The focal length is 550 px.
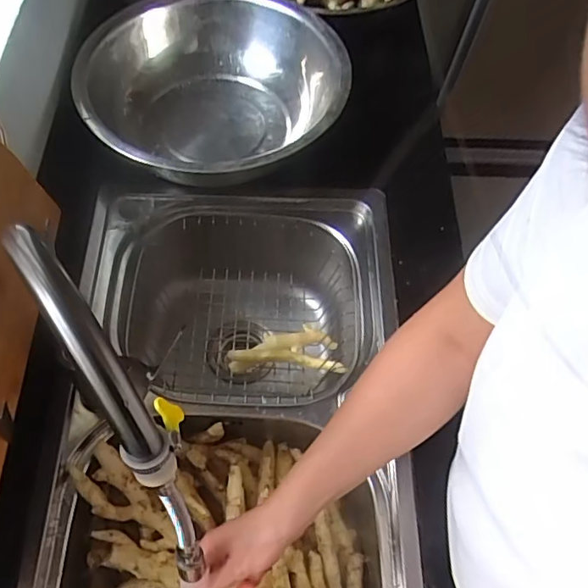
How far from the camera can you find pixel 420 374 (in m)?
0.445

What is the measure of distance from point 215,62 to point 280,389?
1.842 feet

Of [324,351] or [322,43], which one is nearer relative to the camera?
[324,351]

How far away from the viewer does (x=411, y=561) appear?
57.2cm

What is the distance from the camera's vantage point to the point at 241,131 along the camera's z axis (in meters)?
0.880

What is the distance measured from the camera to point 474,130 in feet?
6.133

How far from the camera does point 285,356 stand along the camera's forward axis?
76.1 centimetres

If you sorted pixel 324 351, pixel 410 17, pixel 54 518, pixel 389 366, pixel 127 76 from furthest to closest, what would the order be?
pixel 410 17, pixel 127 76, pixel 324 351, pixel 54 518, pixel 389 366

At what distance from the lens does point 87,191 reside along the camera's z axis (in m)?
0.807

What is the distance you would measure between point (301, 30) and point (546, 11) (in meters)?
1.115

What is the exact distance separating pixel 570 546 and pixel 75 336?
28.8cm

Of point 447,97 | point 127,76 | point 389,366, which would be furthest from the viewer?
point 447,97

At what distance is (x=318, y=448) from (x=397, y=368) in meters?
0.095

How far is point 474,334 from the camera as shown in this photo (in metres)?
0.430

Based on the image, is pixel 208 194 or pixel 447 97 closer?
pixel 208 194

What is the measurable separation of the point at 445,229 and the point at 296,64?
358 millimetres

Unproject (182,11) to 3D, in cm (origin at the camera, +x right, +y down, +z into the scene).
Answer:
(-18.0, -44.3, 89.0)

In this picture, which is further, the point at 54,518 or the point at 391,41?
the point at 391,41

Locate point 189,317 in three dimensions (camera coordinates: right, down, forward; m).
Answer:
(-0.173, 0.040, 0.879)

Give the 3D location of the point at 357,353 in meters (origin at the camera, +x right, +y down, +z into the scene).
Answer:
(0.076, 0.077, 0.695)

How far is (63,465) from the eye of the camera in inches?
22.93

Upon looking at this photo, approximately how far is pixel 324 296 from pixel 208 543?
440 millimetres

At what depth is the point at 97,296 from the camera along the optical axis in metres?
0.740
